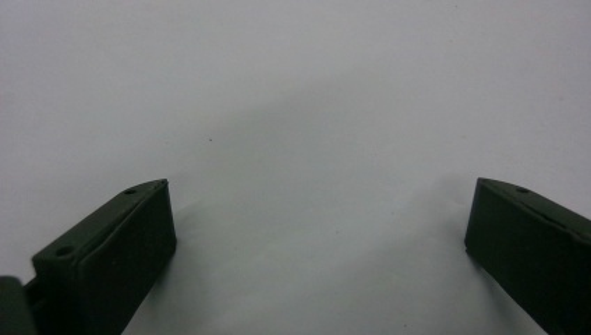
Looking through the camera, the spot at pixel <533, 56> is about 5.6 inches away.
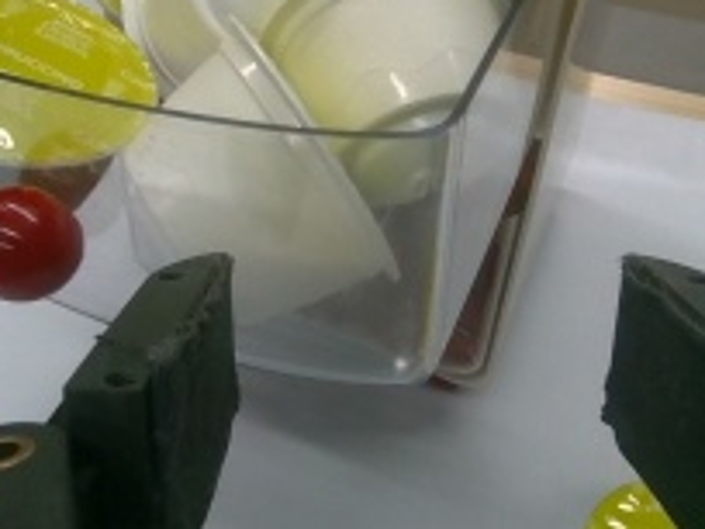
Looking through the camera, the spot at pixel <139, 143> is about 3.9 inches away.
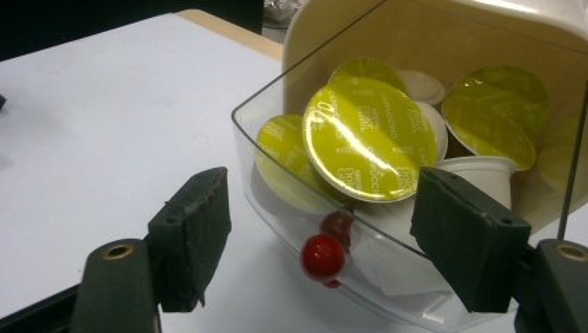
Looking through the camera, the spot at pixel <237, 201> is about 11.3 inches away.
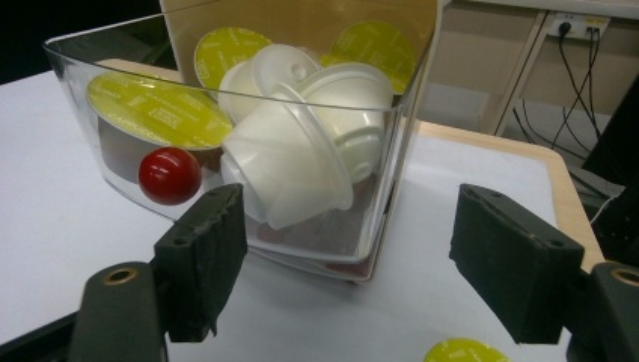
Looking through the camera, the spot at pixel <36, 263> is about 9.1 inches away.
